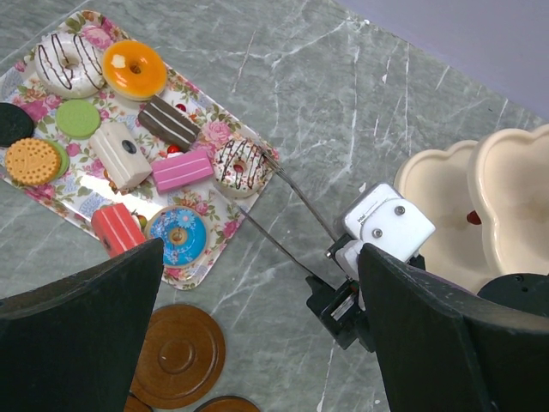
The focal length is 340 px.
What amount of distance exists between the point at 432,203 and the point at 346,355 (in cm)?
27.0

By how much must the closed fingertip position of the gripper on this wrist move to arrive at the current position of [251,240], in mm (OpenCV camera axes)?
(-22, 24, 280)

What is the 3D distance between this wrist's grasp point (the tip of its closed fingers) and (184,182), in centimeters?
25.4

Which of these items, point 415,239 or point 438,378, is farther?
point 415,239

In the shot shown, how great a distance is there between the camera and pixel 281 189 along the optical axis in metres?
0.454

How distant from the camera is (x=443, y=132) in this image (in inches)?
22.50

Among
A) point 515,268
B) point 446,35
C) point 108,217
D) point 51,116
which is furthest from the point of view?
point 446,35

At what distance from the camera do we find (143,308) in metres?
0.127

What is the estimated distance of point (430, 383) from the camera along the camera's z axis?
0.079 metres

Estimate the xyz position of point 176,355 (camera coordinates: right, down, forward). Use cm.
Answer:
(-10.8, 16.4, 37.2)

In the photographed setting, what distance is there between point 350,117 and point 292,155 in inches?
4.75

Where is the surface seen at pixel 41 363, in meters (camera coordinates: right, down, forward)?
(-0.051, 0.034, 0.073)

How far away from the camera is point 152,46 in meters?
0.422

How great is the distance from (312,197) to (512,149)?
26.3 centimetres

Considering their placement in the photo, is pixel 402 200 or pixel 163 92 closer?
pixel 402 200

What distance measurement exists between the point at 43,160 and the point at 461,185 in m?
0.593

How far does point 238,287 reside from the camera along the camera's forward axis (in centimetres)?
41.4

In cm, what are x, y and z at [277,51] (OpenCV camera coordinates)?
(0.6, -22.6, 48.4)

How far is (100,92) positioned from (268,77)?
218 mm

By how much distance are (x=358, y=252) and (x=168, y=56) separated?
0.371 meters

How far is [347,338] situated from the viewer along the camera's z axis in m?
0.287

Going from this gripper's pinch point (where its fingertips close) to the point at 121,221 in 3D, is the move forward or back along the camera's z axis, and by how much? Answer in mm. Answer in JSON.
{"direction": "forward", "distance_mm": 199}

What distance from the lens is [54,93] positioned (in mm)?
367

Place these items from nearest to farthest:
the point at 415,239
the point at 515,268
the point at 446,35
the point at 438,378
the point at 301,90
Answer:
the point at 438,378, the point at 415,239, the point at 515,268, the point at 301,90, the point at 446,35

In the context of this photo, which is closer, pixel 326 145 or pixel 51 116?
pixel 51 116

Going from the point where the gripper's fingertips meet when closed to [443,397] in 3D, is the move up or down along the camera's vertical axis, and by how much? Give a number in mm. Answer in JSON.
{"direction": "down", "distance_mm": 25}

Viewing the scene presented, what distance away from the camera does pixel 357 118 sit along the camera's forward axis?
1.686 feet
